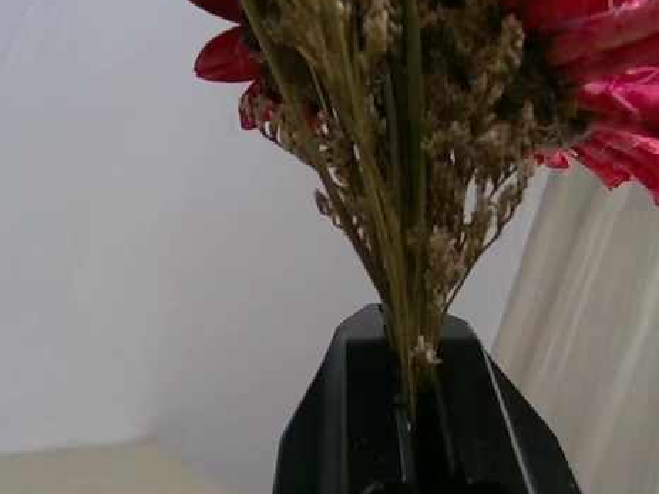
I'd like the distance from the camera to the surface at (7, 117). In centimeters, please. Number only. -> 53.5
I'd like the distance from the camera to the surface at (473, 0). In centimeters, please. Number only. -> 7.5
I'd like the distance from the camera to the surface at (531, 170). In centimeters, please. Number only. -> 7.6
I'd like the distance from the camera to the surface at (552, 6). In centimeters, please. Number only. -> 7.7
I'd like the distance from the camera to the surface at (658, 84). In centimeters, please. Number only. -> 8.4
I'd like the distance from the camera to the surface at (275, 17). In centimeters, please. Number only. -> 7.9
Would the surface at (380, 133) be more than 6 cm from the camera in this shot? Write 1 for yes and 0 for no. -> 1
